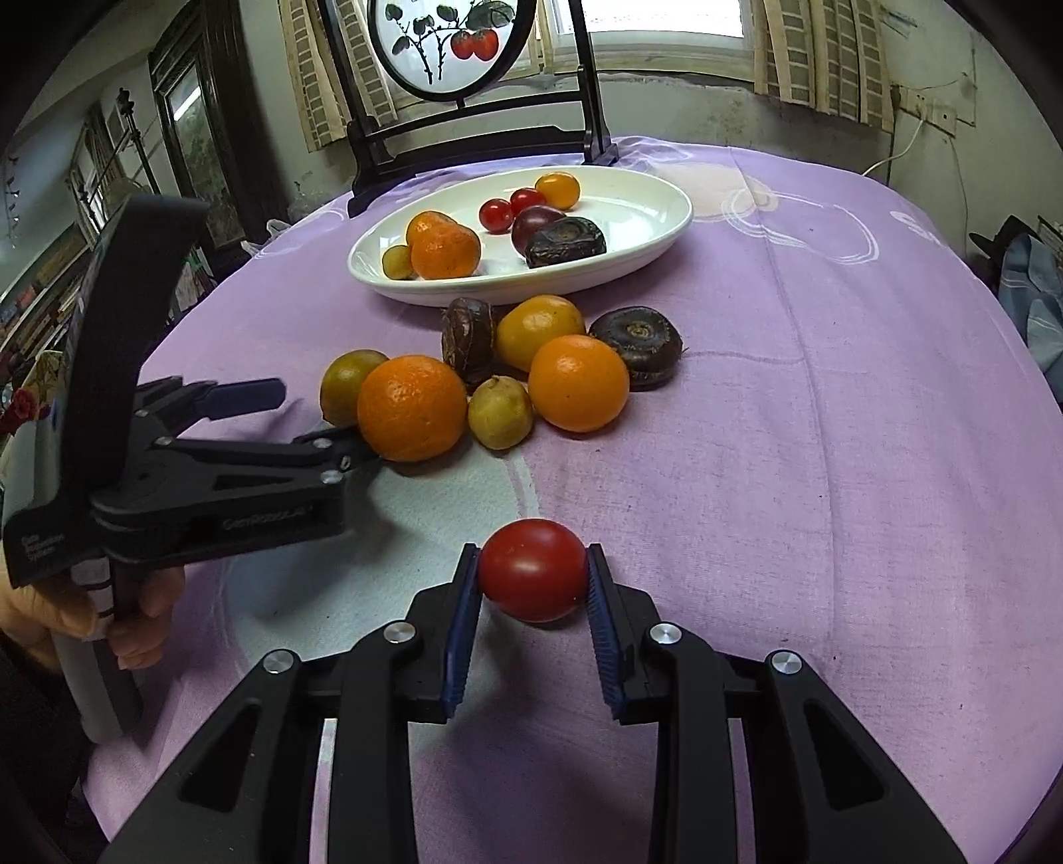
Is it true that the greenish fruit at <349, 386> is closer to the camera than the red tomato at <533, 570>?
No
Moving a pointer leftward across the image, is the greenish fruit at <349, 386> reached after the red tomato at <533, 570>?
Yes
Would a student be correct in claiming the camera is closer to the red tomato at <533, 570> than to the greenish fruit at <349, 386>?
Yes
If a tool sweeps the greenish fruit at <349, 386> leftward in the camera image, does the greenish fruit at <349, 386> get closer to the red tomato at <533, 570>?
No
